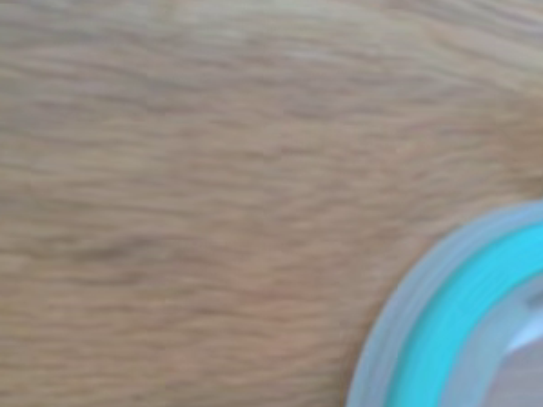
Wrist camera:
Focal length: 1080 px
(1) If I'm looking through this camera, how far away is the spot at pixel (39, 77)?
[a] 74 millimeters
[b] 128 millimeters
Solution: b
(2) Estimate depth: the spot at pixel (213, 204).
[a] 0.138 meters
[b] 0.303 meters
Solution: a
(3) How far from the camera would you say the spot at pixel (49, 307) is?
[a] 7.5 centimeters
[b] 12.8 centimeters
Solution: b
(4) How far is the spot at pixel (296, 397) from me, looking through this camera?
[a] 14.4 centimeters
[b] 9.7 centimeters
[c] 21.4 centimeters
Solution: a
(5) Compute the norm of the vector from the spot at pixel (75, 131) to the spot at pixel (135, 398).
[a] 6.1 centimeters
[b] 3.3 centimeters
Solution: b
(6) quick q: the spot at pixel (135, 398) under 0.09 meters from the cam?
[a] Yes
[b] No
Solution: b
